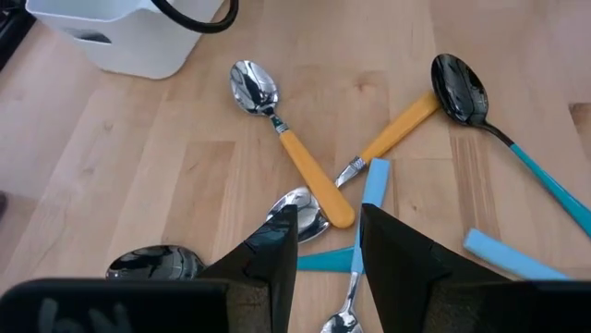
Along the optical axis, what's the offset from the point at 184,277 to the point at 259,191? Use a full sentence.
Subtracting the depth of the point at 184,277 from that of the point at 259,191 gives 3.6cm.

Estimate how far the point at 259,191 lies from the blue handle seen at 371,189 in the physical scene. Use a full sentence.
The 3D distance between the blue handle seen at 371,189 and the point at 259,191 comes to 9.2cm.

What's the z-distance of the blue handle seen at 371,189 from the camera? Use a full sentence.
Relative to the camera, the blue handle seen at 371,189 sits at a depth of 22.5cm.

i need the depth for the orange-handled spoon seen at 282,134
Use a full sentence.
Seen from the camera, the orange-handled spoon seen at 282,134 lies at a depth of 26.0cm.

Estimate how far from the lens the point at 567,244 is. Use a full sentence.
From the viewpoint of this photo, the point at 567,244 is 19.5cm away.

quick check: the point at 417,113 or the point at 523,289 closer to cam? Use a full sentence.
Between the point at 417,113 and the point at 523,289, the lens is nearest to the point at 523,289.

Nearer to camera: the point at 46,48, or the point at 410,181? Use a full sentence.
Comparing the point at 46,48 and the point at 410,181, the smaller distance from the camera belongs to the point at 410,181.

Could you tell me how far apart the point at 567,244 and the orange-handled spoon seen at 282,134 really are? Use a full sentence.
The real-world distance between the point at 567,244 and the orange-handled spoon seen at 282,134 is approximately 21.7cm.

